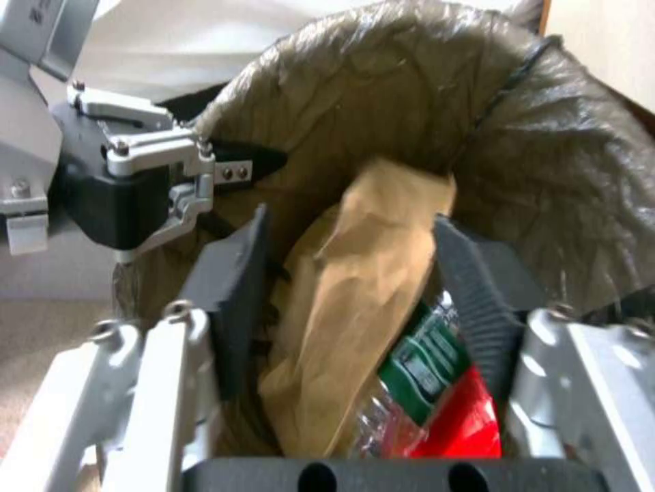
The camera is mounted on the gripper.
what depth is the surface at (202,98) at
Report lengths in centimeters. Reply in plain English.
Answer:
It's roughly 45.1 cm from the lens.
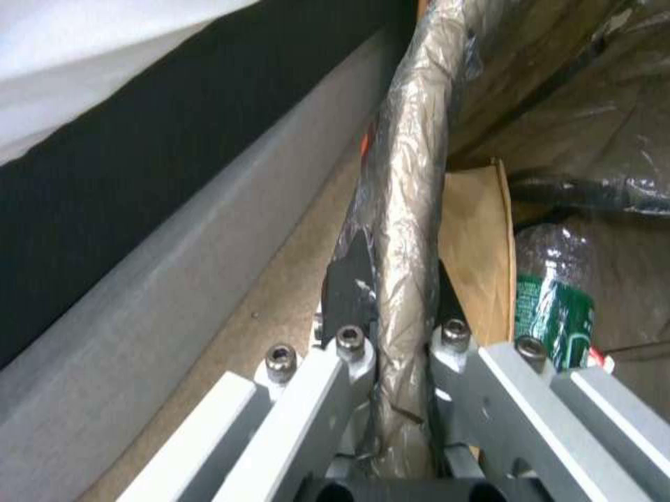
what depth is the surface at (55,81) at
Report lengths in centimeters. Reply in plain English.
Answer:
It's roughly 22.7 cm from the lens.
